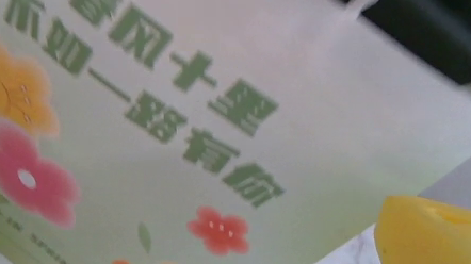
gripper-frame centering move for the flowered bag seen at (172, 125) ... 0.4 centimetres left, then 2.1 centimetres down
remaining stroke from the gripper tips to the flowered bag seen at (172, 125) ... 6.4 centimetres
